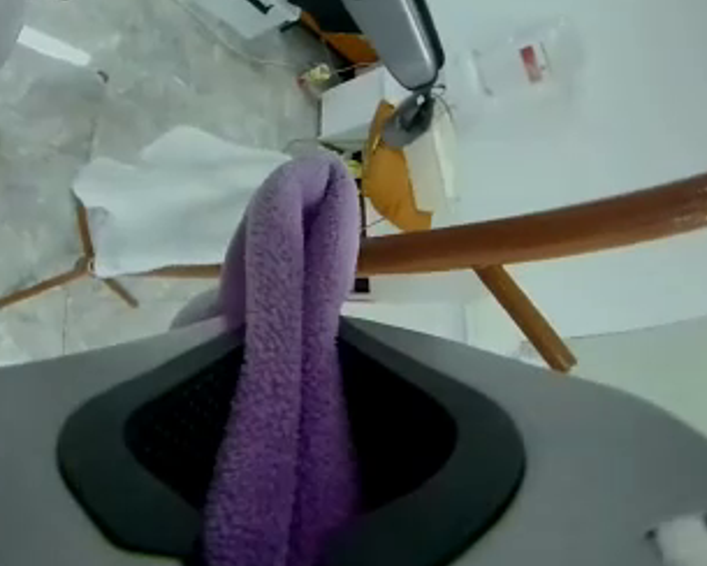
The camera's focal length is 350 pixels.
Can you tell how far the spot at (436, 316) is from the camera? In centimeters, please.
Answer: 122 centimeters
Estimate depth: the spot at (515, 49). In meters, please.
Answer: 1.19 meters
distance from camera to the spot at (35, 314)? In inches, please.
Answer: 28 inches
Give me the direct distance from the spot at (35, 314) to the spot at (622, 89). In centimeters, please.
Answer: 218 centimeters
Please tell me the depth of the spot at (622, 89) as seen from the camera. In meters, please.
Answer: 1.17 meters
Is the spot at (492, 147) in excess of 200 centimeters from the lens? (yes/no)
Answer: No
